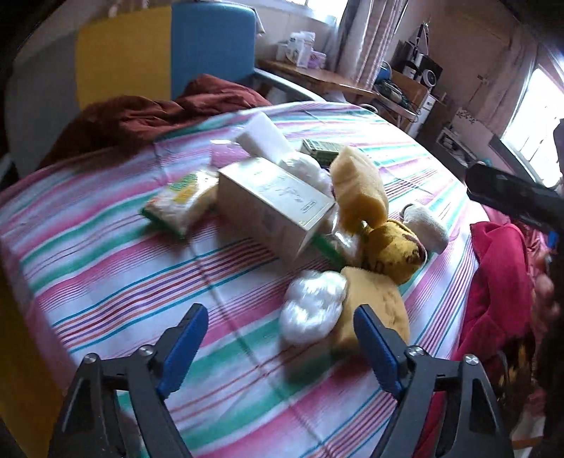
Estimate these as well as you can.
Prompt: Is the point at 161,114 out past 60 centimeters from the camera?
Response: no

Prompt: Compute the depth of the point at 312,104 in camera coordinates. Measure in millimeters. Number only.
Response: 440

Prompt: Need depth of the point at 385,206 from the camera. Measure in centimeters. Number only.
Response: 19.4

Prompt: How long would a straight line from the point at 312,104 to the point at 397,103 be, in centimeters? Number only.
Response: 139.2

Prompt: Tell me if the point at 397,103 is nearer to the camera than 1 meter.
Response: no

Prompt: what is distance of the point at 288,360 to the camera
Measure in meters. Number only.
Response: 0.147

